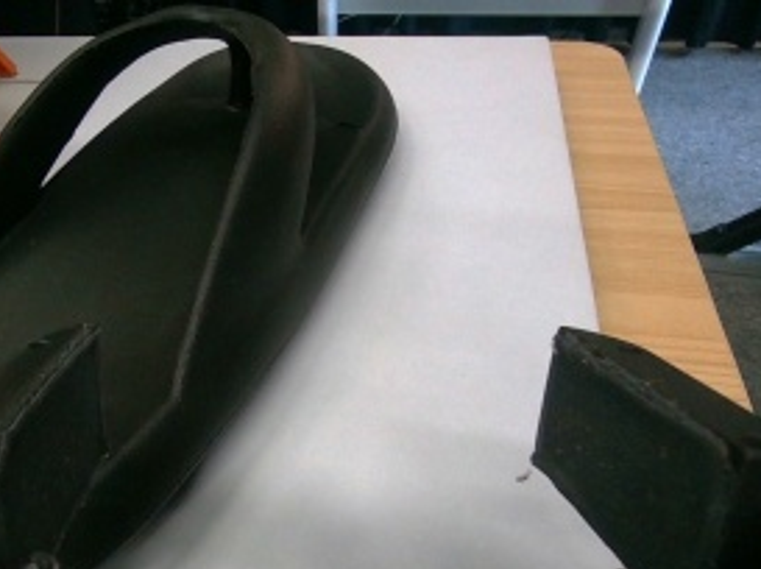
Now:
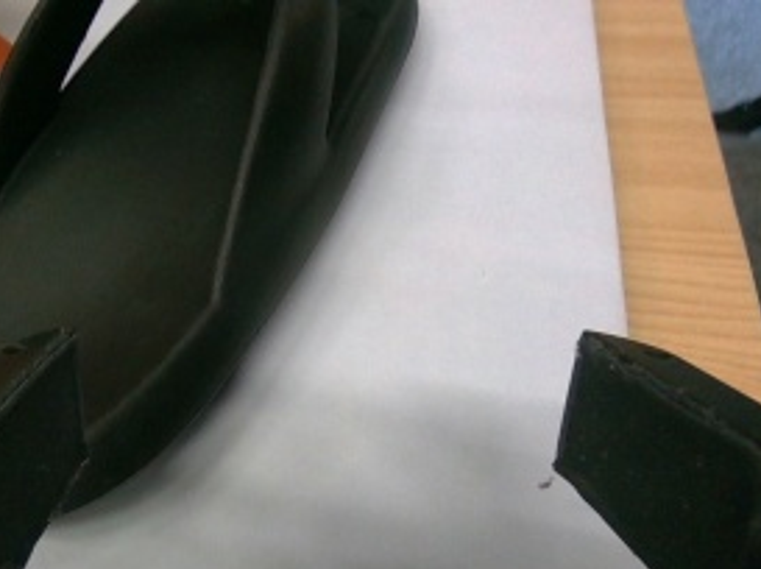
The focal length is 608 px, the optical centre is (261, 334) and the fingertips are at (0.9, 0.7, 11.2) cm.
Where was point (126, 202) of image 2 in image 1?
[96, 292]
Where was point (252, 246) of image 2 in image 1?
[217, 340]
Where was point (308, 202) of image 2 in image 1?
[280, 297]
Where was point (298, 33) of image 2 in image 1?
[274, 134]
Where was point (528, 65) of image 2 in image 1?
[504, 176]
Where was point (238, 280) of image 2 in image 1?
[202, 373]
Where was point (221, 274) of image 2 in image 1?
[183, 368]
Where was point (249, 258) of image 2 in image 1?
[214, 351]
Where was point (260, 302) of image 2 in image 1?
[225, 398]
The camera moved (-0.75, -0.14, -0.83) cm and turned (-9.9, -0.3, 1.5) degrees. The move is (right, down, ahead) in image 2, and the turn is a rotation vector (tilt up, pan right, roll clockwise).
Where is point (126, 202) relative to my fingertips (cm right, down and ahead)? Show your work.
In image 1: (96, 292)
Lens distortion: small
Corrected for the turn = (96, 292) rotated by (9.9, 0.3, -1.5) degrees = (93, 189)
Parallax in x = 93 - 126 = -33 px
Pixels from centre = 93 - 261 = -168 px
Depth = (focal length * move right - pixels from centre * move ahead) / parallax = (608 * (-0.75) - (-168) * (-0.83)) / (-33) = (-456 - 139.44) / (-33) = -595.44 / (-33) = 18.0 cm
Right of the camera = (x - centre x) * depth / focal length = (126 - 261) * 18.0 / 608 = -4.0 cm
Down from the camera = (y - centre y) * depth / focal length = (202 - 334) * 18.0 / 608 = -3.9 cm
From the fingertips = (right, down, depth) - fingertips = (-4.0, -3.9, 18.0) - (0.9, 0.7, 11.2) = (-4.9, -4.6, 6.8) cm
Between the fingers? no
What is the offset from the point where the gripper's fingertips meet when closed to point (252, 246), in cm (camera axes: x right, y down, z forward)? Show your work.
In image 1: (217, 340)
Lens distortion: small
Corrected for the turn = (217, 340) rotated by (9.9, 0.3, -1.5) degrees = (218, 235)
Parallax in x = 218 - 252 = -34 px
Pixels from centre = 218 - 261 = -43 px
Depth = (focal length * move right - pixels from centre * move ahead) / parallax = (608 * (-0.75) - (-43) * (-0.83)) / (-34) = (-456 - 35.69) / (-34) = -491.69 / (-34) = 14.5 cm
Right of the camera = (x - centre x) * depth / focal length = (252 - 261) * 14.5 / 608 = -0.2 cm
Down from the camera = (y - centre y) * depth / focal length = (246 - 334) * 14.5 / 608 = -2.1 cm
From the fingertips = (right, down, depth) - fingertips = (-0.2, -2.1, 14.5) - (0.9, 0.7, 11.2) = (-1.1, -2.8, 3.3) cm
Between the fingers? no
